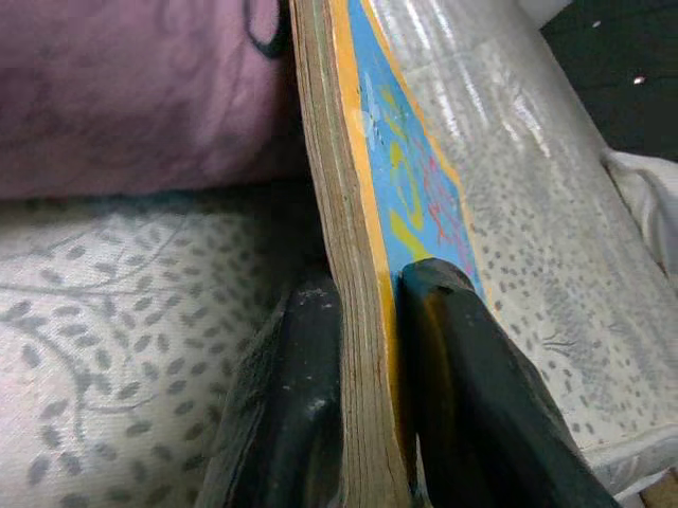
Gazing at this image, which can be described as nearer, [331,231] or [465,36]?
[331,231]

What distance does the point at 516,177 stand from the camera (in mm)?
311

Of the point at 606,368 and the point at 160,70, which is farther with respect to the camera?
the point at 606,368

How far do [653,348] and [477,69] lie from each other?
27.0 cm

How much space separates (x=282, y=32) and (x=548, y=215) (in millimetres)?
277

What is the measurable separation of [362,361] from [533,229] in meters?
0.24

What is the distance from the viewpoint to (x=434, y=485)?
0.220ft

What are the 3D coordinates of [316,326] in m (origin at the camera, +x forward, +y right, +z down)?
(0.070, -0.004, 0.012)

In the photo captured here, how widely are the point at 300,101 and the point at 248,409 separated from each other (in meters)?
0.07

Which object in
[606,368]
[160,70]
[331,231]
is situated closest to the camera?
[160,70]

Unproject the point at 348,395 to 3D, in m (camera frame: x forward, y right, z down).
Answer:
(0.073, 0.001, 0.024)

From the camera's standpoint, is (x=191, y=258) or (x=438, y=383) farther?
(x=191, y=258)

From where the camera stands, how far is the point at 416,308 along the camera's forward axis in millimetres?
79

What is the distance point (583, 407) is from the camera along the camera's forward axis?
0.687 feet

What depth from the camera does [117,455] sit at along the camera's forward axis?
0.250 feet

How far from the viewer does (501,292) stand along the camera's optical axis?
20.9 cm

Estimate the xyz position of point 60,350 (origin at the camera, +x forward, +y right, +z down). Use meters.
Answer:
(0.078, -0.051, 0.018)

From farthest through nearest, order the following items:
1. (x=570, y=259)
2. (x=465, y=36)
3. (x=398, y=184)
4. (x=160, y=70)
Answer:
(x=465, y=36), (x=570, y=259), (x=398, y=184), (x=160, y=70)

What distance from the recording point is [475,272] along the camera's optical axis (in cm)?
20.0

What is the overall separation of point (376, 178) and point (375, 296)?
3.4 cm

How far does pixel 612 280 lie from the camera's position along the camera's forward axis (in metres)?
0.35

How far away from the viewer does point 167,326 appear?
0.304ft

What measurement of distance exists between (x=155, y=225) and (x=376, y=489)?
0.240ft
